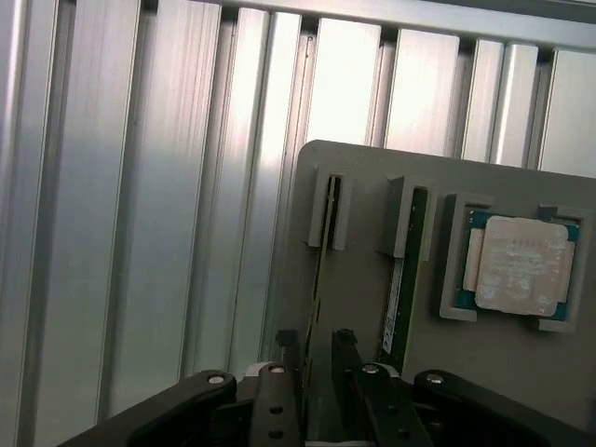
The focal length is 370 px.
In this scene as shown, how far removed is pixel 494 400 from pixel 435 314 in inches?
3.52

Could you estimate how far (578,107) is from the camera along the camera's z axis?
0.184m

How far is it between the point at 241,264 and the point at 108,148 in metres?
0.089

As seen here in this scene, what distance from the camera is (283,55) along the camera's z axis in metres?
0.183

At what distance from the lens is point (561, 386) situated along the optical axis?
179mm

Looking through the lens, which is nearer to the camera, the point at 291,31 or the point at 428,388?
the point at 428,388

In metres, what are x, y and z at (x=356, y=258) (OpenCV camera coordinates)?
(0.028, 0.014, 0.176)

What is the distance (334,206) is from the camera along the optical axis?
0.518 ft

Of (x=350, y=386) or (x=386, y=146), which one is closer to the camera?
(x=350, y=386)

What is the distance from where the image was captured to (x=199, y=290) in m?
0.186

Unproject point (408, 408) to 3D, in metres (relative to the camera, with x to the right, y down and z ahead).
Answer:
(0.026, 0.043, 0.086)

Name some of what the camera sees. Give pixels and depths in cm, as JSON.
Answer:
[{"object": "square silver CPU", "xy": [520, 266], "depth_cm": 16.5}, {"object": "ram", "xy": [324, 242], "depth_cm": 15.5}, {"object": "grey holder", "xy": [363, 279], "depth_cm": 17.6}]

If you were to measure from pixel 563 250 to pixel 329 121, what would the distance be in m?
0.124

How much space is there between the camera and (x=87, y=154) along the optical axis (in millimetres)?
183

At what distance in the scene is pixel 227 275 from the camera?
186 millimetres

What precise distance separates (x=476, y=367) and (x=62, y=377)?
0.209m

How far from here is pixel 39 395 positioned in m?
0.188
